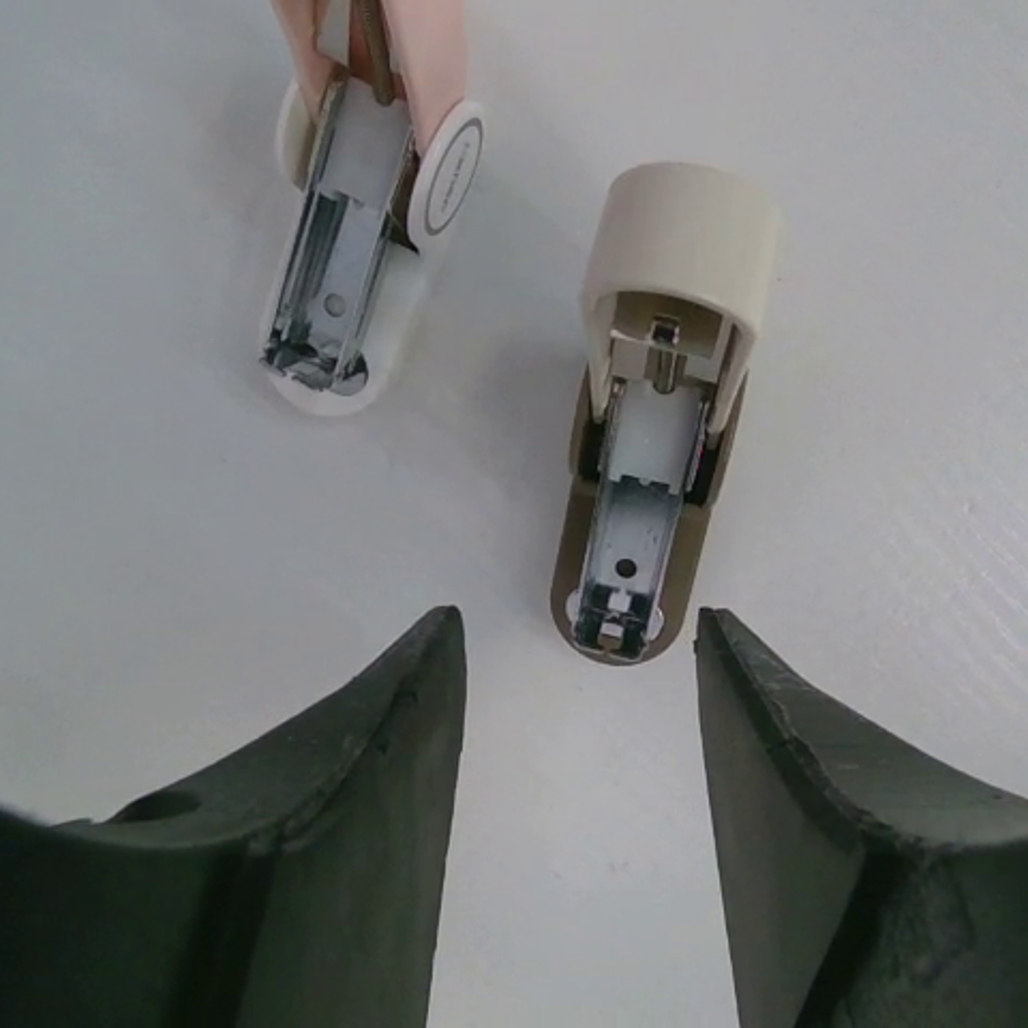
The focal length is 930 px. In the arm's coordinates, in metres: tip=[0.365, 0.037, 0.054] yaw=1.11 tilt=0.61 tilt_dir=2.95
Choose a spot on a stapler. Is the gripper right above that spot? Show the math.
Stapler: pixel (688, 225)
Going straight down, the gripper lands at: (603, 578)
Offset right in the image ≈ 0.016 m
Offset up in the image ≈ 0.062 m
Image right, in the arm's axes = (cos(yaw), sin(yaw)) = (cos(1.11), sin(1.11)) = (0.445, 0.896)
Image up, in the arm's axes = (-sin(yaw), cos(yaw)) = (-0.896, 0.445)
Move = offset right × image right + offset up × image up = 0.016 × (0.445, 0.896) + 0.062 × (-0.896, 0.445) = (-0.048, 0.042) m
Goal = tip + move = (0.365, 0.037) + (-0.048, 0.042) = (0.317, 0.079) m
Length of the move = √((-0.048)² + 0.042²) = 0.064 m
Lined up (within 0.02 m)? 0.064 ≥ 0.02, so no
